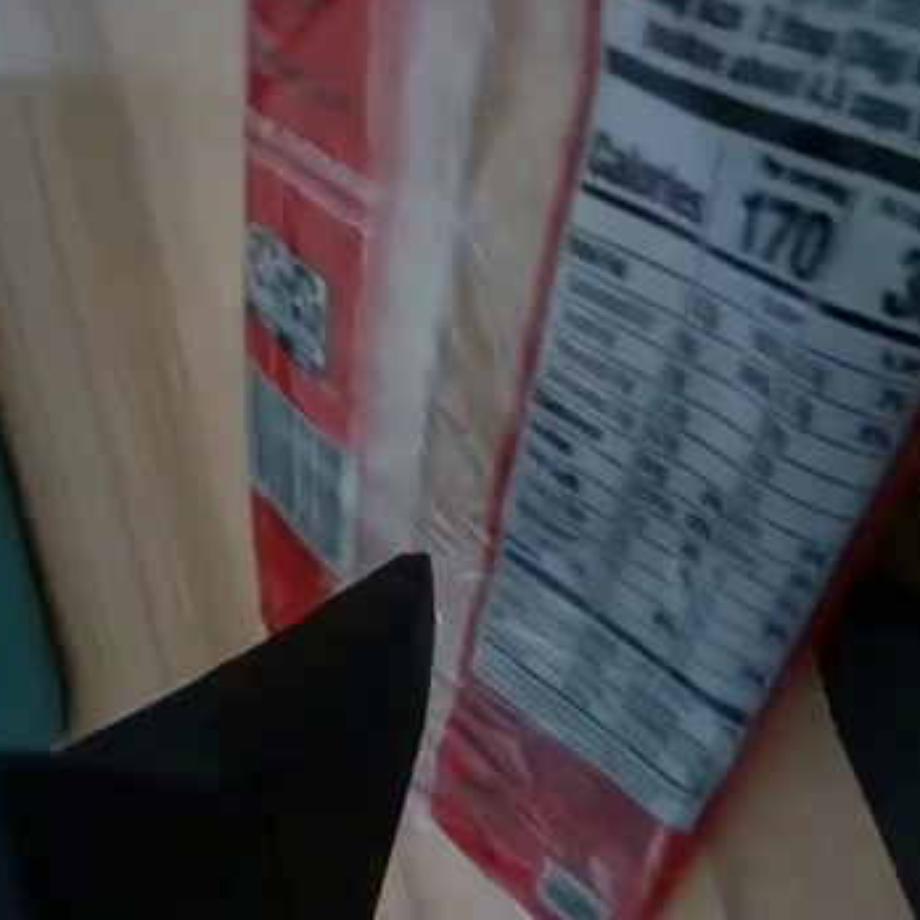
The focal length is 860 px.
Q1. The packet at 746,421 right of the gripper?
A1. yes

